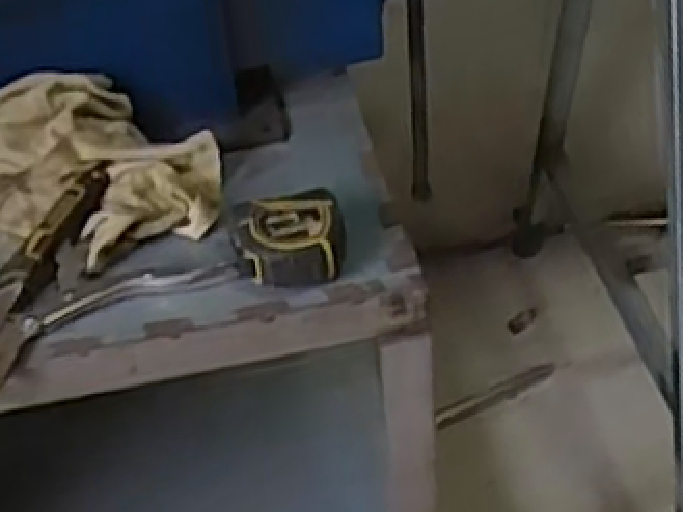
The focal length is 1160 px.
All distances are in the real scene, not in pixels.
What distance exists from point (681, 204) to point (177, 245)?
1.469ft

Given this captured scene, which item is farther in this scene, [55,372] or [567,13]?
[567,13]

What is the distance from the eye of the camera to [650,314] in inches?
48.46

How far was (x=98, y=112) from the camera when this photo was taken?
0.92 m

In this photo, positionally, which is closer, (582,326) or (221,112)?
(221,112)

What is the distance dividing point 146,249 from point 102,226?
0.121 feet

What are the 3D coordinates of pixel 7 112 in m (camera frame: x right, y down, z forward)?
(-0.256, -0.110, 0.891)

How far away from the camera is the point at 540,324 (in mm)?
1559

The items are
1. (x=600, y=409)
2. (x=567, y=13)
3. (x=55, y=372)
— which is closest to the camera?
(x=55, y=372)

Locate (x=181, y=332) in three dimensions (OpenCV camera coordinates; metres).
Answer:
(-0.112, 0.054, 0.814)

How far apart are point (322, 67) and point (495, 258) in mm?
669

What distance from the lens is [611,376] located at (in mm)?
1515

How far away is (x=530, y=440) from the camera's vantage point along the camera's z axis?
1.44 metres

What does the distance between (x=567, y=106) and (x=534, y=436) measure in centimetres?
41.2

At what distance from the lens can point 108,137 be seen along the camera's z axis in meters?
0.91

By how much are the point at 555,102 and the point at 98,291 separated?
2.330ft

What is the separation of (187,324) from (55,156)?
17.5 centimetres

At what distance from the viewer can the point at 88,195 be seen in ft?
2.91

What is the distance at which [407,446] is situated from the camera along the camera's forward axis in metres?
0.92

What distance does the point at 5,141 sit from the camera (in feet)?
2.87

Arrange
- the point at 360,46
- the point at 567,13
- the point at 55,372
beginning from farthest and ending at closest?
1. the point at 567,13
2. the point at 360,46
3. the point at 55,372

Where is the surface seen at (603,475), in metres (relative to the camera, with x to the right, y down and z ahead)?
(0.317, 0.267, 1.395)

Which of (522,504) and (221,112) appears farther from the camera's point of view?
(522,504)
